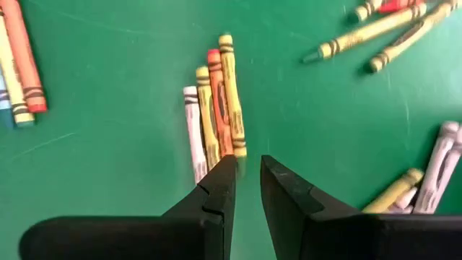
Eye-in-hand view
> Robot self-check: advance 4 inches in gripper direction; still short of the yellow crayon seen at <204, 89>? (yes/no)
No
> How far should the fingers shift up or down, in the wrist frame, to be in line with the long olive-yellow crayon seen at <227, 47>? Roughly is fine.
Up: 2 inches
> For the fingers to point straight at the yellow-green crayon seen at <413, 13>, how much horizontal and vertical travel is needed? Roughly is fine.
Right: 4 inches, up: 3 inches
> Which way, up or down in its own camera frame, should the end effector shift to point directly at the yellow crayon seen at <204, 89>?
Up
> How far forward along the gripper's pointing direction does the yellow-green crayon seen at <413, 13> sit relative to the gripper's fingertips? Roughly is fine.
3 inches
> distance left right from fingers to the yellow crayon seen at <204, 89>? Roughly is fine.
Left: 1 inch
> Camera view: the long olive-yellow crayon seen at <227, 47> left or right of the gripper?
Left
